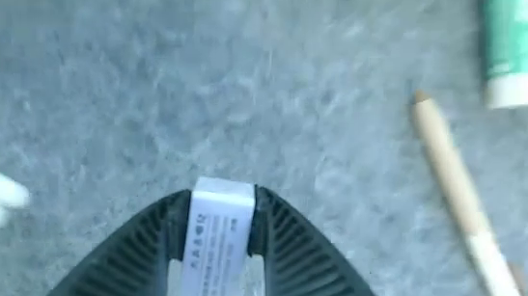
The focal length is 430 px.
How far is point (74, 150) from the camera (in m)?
0.210
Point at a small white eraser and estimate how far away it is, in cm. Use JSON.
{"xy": [212, 250], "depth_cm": 11.6}
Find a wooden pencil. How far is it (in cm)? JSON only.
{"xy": [462, 202], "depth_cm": 19.6}
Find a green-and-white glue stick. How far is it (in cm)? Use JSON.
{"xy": [509, 24], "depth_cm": 19.6}
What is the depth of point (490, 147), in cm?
20.3
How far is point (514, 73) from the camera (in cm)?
19.4
